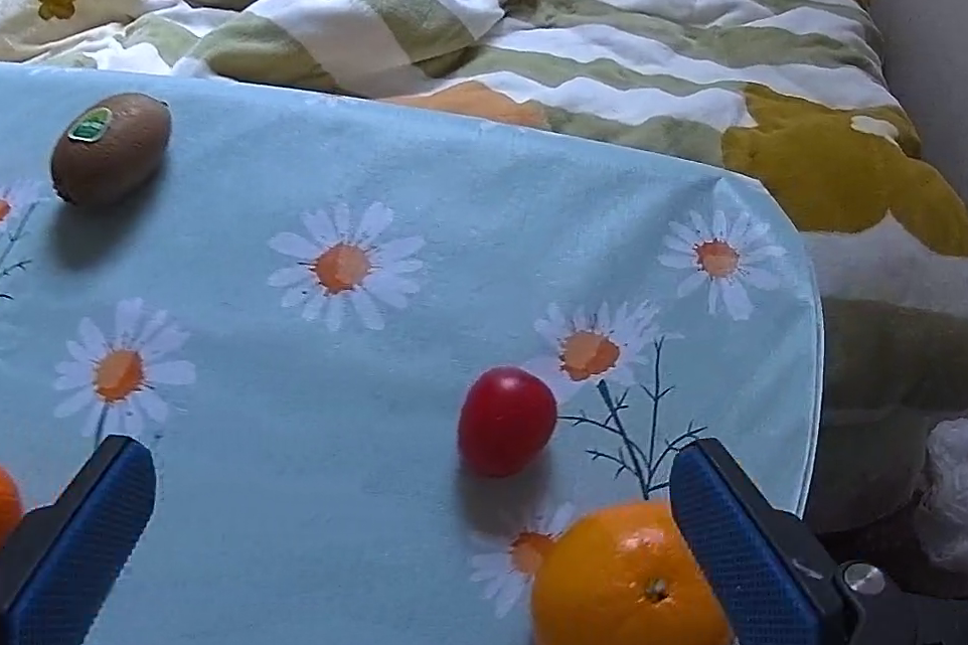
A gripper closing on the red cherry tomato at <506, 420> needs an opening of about 2.9 centimeters.
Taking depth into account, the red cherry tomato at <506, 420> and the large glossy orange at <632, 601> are 6.9 centimeters apart.
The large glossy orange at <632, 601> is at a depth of 12.6 centimeters.
